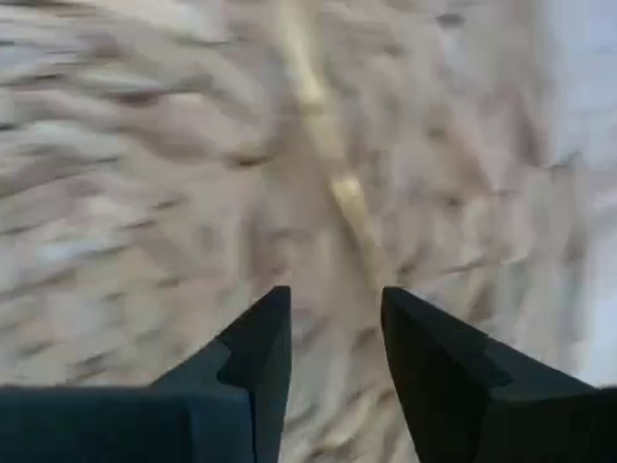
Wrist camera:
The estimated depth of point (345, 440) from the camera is 14.4 cm.
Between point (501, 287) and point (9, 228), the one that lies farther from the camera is point (501, 287).
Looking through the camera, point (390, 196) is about 14.2 cm away.
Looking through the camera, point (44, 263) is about 11.6 cm away.
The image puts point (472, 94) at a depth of 14.8 cm.
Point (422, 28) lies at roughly 14.1 cm from the camera.
